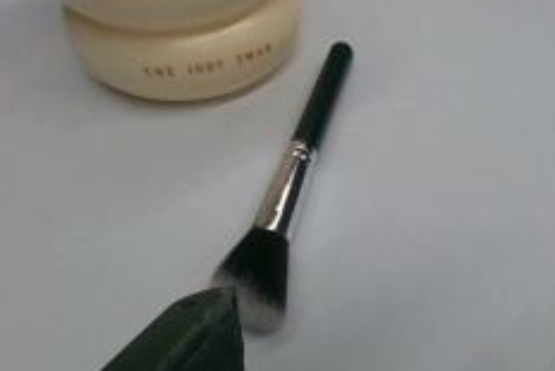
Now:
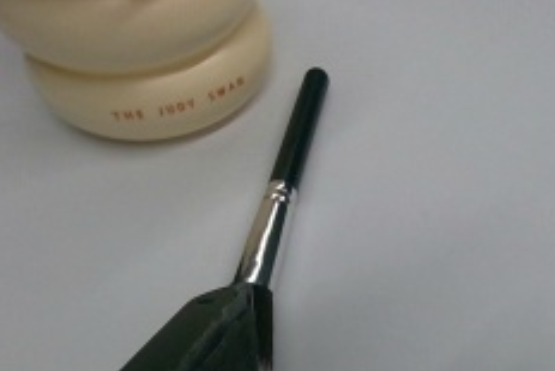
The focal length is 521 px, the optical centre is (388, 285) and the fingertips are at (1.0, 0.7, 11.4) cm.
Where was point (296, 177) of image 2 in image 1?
[317, 139]
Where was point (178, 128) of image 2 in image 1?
[205, 89]
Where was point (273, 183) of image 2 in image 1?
[295, 142]
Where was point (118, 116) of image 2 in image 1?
[149, 72]
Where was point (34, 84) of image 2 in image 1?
[69, 38]
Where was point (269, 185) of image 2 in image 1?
[290, 145]
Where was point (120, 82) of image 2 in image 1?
[153, 39]
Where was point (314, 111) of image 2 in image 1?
[338, 80]
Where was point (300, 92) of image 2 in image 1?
[324, 63]
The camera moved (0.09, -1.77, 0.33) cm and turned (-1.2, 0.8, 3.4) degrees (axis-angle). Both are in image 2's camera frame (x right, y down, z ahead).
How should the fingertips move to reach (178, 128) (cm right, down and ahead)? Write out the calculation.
Match in image 1: (205, 89)
Lens distortion: small
Corrected for the turn = (205, 89) rotated by (1.2, -0.8, -3.4) degrees = (183, 87)
Disparity in y = 87 - 128 = -41 px
Pixels from centre = 87 - 285 = -198 px
Depth = (focal length * move down - pixels from centre * move ahead) / disparity = (521 * (-1.77) - (-198) * 0.33) / (-41) = (-922.17 - (-65.34)) / (-41) = -856.83 / (-41) = 20.9 cm
Right of the camera = (x - centre x) * depth / focal length = (178 - 388) * 20.9 / 521 = -8.4 cm
Down from the camera = (y - centre y) * depth / focal length = (128 - 285) * 20.9 / 521 = -6.3 cm
Offset = (right, down, depth) - fingertips = (-8.4, -6.3, 20.9) - (1.0, 0.7, 11.4) = (-9.4, -7.0, 9.5) cm
Between the fingers? no
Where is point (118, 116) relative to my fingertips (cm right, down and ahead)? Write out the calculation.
Match in image 1: (149, 72)
Lens distortion: small
Corrected for the turn = (149, 72) rotated by (1.2, -0.8, -3.4) degrees = (125, 73)
Disparity in y = 73 - 116 = -43 px
Pixels from centre = 73 - 285 = -212 px
Depth = (focal length * move down - pixels from centre * move ahead) / disparity = (521 * (-1.77) - (-212) * 0.33) / (-43) = (-922.17 - (-69.96)) / (-43) = -852.21 / (-43) = 19.8 cm
Right of the camera = (x - centre x) * depth / focal length = (118 - 388) * 19.8 / 521 = -10.3 cm
Down from the camera = (y - centre y) * depth / focal length = (116 - 285) * 19.8 / 521 = -6.4 cm
Offset = (right, down, depth) - fingertips = (-10.3, -6.4, 19.8) - (1.0, 0.7, 11.4) = (-11.3, -7.1, 8.4) cm
Between the fingers? no
